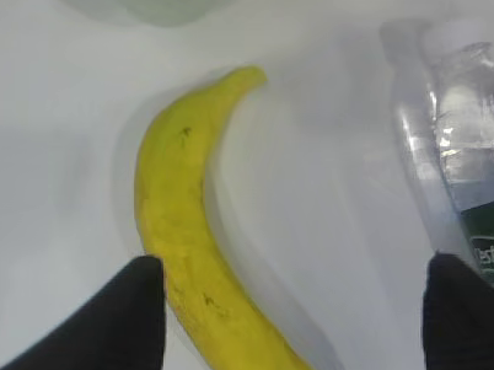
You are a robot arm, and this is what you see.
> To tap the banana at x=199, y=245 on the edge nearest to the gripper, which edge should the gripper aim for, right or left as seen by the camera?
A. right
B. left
A. right
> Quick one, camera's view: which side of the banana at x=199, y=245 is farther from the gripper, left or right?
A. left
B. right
A. left
